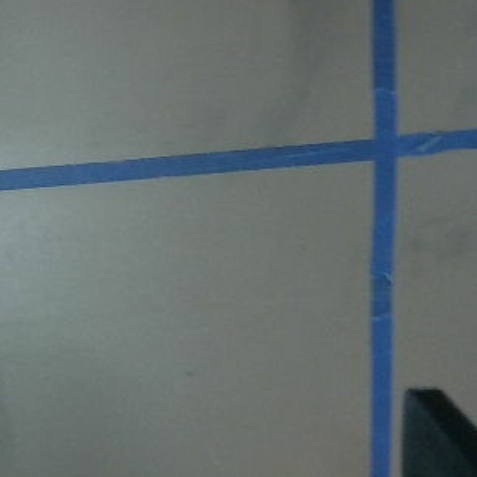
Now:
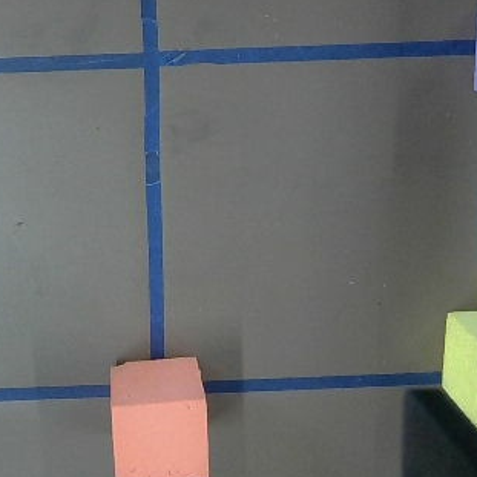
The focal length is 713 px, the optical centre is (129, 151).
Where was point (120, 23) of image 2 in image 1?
[339, 99]
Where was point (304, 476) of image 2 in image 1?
out of view
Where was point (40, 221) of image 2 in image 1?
[221, 370]
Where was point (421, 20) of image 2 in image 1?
out of view
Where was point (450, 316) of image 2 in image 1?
out of view
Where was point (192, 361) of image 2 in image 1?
out of view
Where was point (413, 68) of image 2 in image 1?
out of view
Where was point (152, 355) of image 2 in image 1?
out of view
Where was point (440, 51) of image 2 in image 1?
out of view
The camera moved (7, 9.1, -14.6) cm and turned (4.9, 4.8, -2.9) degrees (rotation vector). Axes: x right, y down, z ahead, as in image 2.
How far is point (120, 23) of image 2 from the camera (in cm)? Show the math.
In image 1: (339, 99)
Lens distortion: small
With the camera's turn undone = (339, 99) rotated by (-4.9, -4.8, 2.9) degrees = (276, 169)
Disparity in x = 276 - 120 = 156 px
Pixels from centre = 276 - 129 = 147 px
Depth = (focal length · move right - pixels from centre · move ahead) / disparity = (713 · 7 - 147 · (-14.6)) / 156 = (4991 - (-2146.2)) / 156 = 7137.2 / 156 = 45.8 cm
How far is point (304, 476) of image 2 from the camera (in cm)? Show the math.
In image 1: out of view, so can't triangulate
Estimated depth ≈ 53.0 cm
